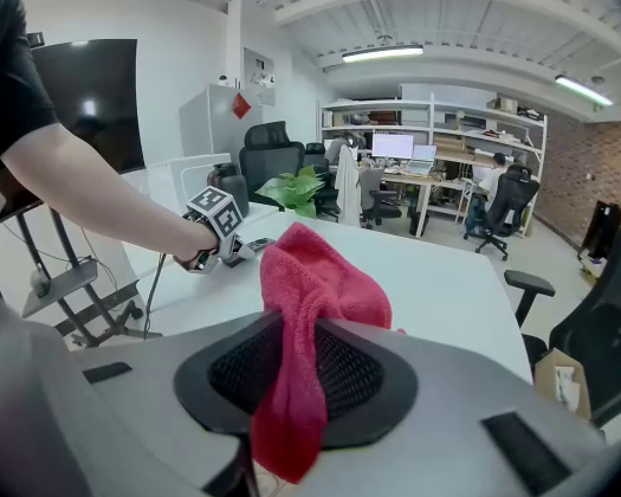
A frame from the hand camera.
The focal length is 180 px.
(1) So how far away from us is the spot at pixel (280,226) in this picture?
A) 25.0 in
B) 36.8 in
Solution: A
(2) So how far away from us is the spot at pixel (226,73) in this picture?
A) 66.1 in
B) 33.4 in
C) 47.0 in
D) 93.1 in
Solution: C
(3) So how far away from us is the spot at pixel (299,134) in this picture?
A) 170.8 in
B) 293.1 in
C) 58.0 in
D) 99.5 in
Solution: D
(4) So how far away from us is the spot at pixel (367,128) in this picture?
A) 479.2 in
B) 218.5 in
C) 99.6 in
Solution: C
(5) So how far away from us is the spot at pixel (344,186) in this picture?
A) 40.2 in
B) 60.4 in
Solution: B
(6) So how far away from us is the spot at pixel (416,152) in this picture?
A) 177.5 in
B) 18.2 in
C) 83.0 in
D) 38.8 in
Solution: C
